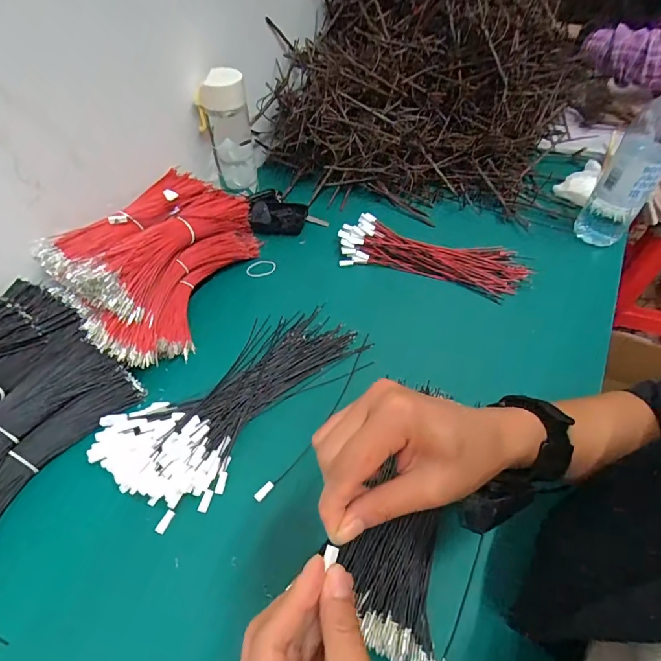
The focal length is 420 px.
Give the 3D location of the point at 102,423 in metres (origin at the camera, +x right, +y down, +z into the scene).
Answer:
(-0.233, 0.095, 0.430)

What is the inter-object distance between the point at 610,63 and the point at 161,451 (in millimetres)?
1125

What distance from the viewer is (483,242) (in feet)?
2.20

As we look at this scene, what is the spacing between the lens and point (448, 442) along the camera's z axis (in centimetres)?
23.1

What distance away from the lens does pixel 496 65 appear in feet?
2.01

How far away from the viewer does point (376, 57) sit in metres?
0.63

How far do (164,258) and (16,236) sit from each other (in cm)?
15.3

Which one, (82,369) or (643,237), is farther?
(643,237)

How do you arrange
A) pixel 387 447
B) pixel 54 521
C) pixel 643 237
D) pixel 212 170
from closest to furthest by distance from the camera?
pixel 387 447
pixel 54 521
pixel 212 170
pixel 643 237

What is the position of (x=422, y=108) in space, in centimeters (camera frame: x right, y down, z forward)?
(14.4, -34.9, 66.3)

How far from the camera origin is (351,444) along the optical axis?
23.3 cm

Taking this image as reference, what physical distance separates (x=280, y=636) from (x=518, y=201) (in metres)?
0.67

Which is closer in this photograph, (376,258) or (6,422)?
(6,422)

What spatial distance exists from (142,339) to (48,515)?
0.18 meters

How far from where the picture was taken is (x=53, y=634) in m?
0.33

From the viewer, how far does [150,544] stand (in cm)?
37.0

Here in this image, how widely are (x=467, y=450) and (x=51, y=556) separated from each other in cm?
36.4

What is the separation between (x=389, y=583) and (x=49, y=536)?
0.975ft

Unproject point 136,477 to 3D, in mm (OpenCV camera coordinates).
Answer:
(-180, 136, 390)

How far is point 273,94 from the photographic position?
0.65 m

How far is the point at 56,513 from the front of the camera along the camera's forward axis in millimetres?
382

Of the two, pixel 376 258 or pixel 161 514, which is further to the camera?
pixel 376 258

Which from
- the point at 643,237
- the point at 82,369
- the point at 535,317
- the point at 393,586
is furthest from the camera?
the point at 643,237
